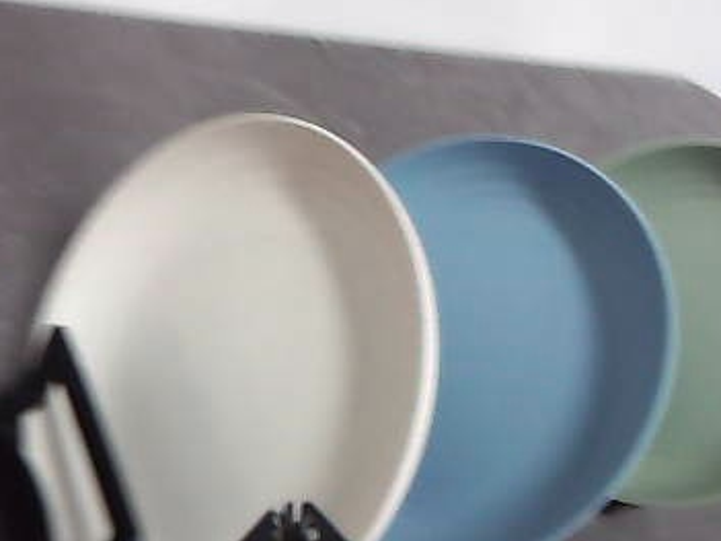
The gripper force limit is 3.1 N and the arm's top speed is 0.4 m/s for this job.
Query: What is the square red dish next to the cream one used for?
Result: There is no square red dish; the one next to the cream dish is round and blue.
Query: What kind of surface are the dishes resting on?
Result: They are on a dark grey-brown surface.
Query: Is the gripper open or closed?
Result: It looks open.
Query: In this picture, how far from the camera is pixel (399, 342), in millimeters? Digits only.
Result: 323
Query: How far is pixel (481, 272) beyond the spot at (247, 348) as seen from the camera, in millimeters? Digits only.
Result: 75
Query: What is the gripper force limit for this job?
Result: The gripper force limit is 3.1 N.
